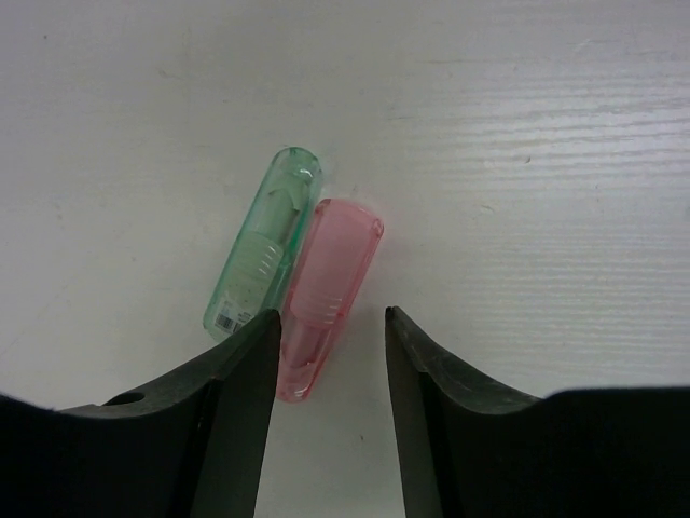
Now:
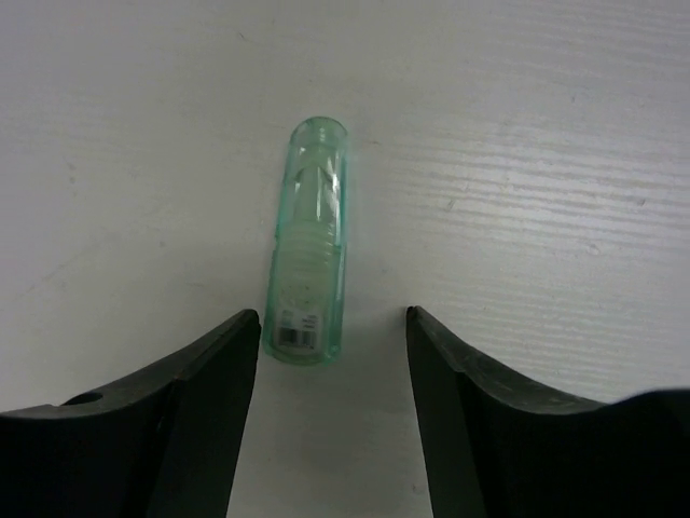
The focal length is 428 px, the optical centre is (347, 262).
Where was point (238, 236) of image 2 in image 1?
[190, 244]
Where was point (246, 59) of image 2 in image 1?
[173, 92]
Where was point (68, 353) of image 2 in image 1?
[79, 356]
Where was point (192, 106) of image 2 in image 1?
[138, 140]
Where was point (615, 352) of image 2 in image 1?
[524, 305]
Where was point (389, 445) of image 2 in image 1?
[336, 406]
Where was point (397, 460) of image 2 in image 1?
[345, 419]
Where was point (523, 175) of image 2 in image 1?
[419, 154]
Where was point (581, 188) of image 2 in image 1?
[474, 158]
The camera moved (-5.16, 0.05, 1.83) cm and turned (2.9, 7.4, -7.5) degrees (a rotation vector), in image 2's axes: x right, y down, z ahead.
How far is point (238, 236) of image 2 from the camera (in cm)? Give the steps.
Same point in image 1: (190, 244)
Lens distortion: small
Without the rotation = (190, 244) rotated by (-2.9, -7.4, 7.5) degrees = (127, 240)
Shift in x = 127 - 238 = -111 px
Pixels from centre = 127 - 347 = -220 px
Depth = (focal length · move right - pixels from centre · move ahead) / shift = (428 · (-5.16) - (-220) · 1.83) / (-111) = (-2208.48 - (-402.6)) / (-111) = -1805.88 / (-111) = 16.3 cm
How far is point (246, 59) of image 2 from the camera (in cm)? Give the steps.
Same point in image 1: (173, 92)
Lens distortion: small
Without the rotation = (173, 92) rotated by (-2.9, -7.4, 7.5) degrees = (133, 82)
Shift in x = 133 - 246 = -113 px
Pixels from centre = 133 - 347 = -214 px
Depth = (focal length · move right - pixels from centre · move ahead) / shift = (428 · (-5.16) - (-214) · 1.83) / (-113) = (-2208.48 - (-391.62)) / (-113) = -1816.86 / (-113) = 16.1 cm
